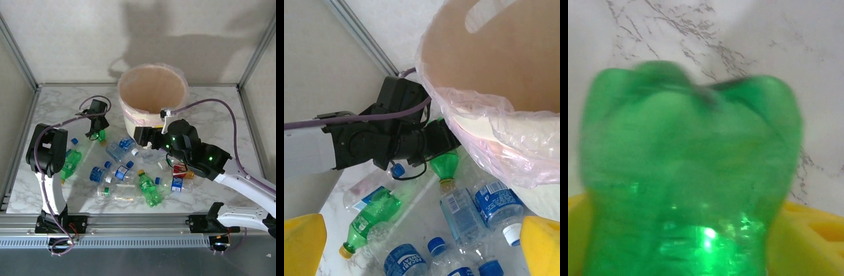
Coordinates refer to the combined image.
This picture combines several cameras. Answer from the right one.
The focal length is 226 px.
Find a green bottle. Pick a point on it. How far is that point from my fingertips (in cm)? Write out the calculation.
Where the fingertips would meet: pixel (675, 207), depth ≈ 9.5 cm
Green bottle: pixel (686, 172), depth ≈ 8.5 cm
Forward = object depth - fingertip depth = 8.5 - 9.5 = -1.0 cm
Right of the fingertips ≈ 0.4 cm
Down from the fingertips ≈ -1.6 cm
Distance = √(forward² + right² + down²) = √((-1.0)² + 0.4² + (-1.6)²) = 1.9 cm
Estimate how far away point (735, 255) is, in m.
0.077
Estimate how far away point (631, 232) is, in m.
0.077
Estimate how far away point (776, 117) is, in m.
0.119
